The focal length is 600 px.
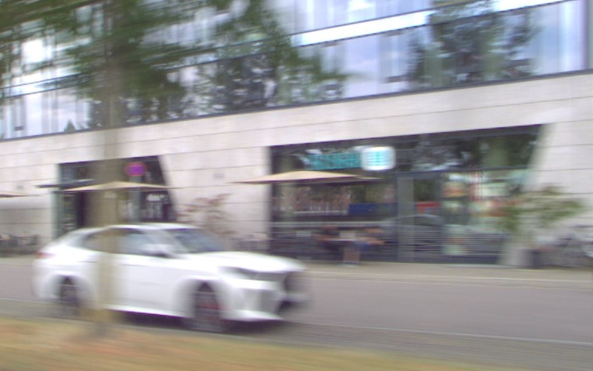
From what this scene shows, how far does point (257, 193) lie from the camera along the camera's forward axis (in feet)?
67.4

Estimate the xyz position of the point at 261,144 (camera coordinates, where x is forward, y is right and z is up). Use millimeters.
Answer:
(20518, -1244, 1319)

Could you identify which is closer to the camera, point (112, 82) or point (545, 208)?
point (112, 82)

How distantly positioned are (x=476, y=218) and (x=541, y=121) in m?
2.98

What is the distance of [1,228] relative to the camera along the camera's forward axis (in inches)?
1007

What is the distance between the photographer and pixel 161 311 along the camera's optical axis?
28.1 feet

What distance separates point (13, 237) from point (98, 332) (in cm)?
2125

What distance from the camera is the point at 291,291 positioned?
8.58 m

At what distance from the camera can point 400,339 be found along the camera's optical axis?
8230mm

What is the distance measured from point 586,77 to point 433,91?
12.5 ft

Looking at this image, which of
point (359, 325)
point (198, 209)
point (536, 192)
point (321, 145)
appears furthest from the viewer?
point (198, 209)

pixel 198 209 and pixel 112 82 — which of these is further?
pixel 198 209

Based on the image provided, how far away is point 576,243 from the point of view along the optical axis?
55.1 ft

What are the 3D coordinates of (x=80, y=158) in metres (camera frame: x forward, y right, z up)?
(23.75, -8.92, 1.09)

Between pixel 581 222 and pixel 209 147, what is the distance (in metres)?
11.5

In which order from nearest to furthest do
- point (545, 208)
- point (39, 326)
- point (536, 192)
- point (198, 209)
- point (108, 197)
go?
point (108, 197), point (39, 326), point (545, 208), point (536, 192), point (198, 209)

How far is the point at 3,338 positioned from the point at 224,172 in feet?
46.6

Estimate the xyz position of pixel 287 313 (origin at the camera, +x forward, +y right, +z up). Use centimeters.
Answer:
(854, -14, -176)

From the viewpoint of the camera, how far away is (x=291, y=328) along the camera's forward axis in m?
9.02

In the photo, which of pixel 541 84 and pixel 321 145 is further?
pixel 321 145

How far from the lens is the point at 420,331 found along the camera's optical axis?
896 cm

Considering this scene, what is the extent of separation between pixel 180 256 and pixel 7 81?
3.45m

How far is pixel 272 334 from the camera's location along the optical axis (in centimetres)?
851
